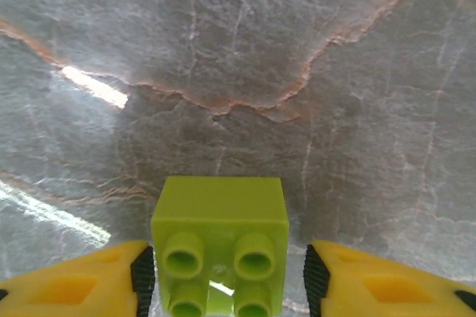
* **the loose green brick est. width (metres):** 0.031
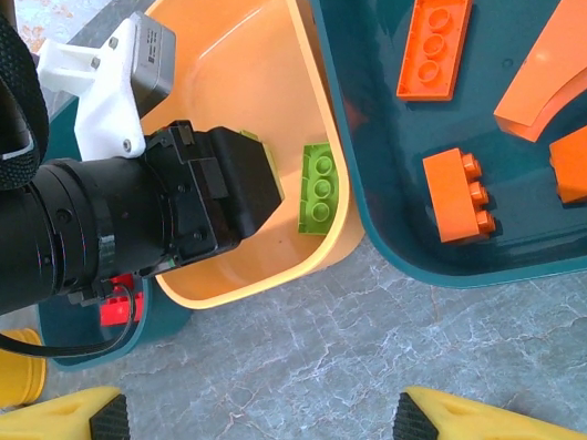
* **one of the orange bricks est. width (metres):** 0.028
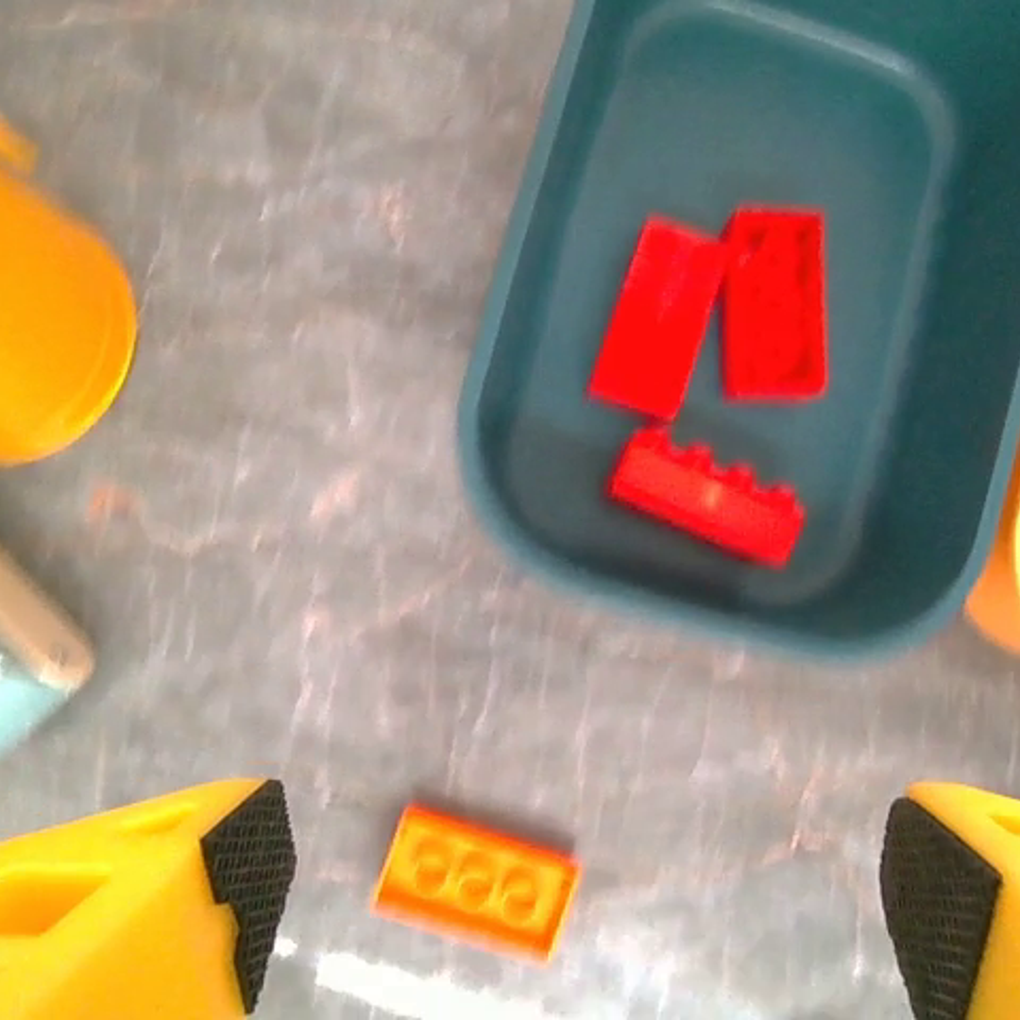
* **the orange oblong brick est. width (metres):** 0.036
